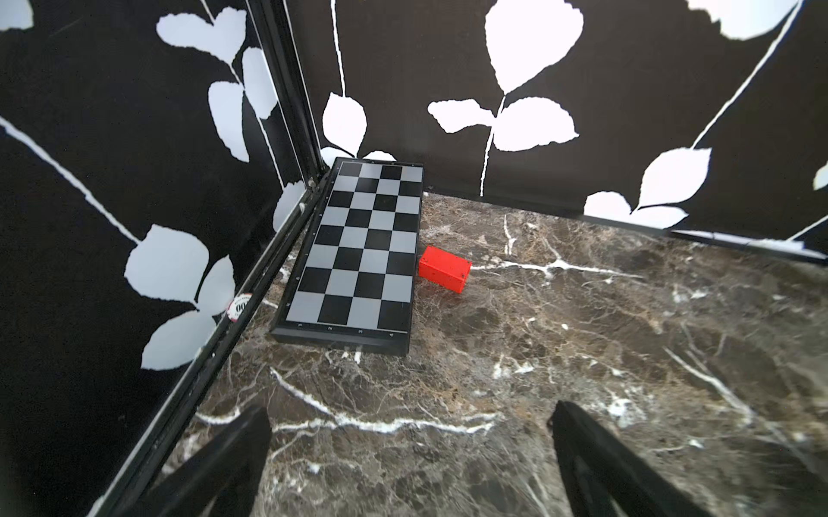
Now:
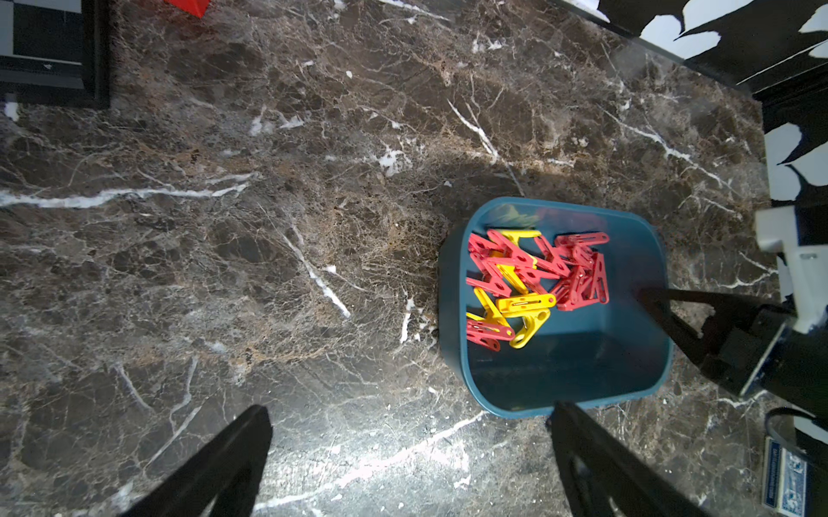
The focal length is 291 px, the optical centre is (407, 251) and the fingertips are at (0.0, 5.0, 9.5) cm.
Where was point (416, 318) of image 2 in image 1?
out of view
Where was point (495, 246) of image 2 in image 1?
out of view
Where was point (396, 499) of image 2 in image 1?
out of view
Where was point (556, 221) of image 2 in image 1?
out of view
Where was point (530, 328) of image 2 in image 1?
out of view
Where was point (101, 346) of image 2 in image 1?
out of view
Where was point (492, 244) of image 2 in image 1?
out of view
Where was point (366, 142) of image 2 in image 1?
[591, 388]
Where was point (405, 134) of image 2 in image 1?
[628, 381]
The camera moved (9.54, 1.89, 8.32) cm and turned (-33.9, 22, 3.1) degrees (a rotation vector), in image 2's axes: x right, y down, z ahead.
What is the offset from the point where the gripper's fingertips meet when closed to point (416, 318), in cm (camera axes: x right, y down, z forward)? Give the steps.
Match in image 1: out of view, so can't triangulate
Depth ≈ 27.4 cm
Right of the camera ≈ 0.9 cm
Down from the camera ≈ 5.9 cm
Offset = (right, down, depth) - fingertips = (0.9, 5.9, 27.4) - (0.0, 5.0, 9.5) = (0.9, 0.9, 17.9) cm
If I closed now, would that point be between the fingertips? no
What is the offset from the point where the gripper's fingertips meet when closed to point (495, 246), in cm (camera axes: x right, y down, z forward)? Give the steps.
Match in image 1: out of view, so can't triangulate
Depth ≈ 29.0 cm
Right of the camera = (x - centre x) · depth / focal length = (495 - 407) · 29.0 / 291 = 8.8 cm
Down from the camera = (y - centre y) · depth / focal length = (246 - 251) · 29.0 / 291 = -0.5 cm
Offset = (right, down, depth) - fingertips = (8.8, -0.5, 29.0) - (0.0, 5.0, 9.5) = (8.8, -5.5, 19.5) cm
If I closed now, would that point be between the fingertips? no
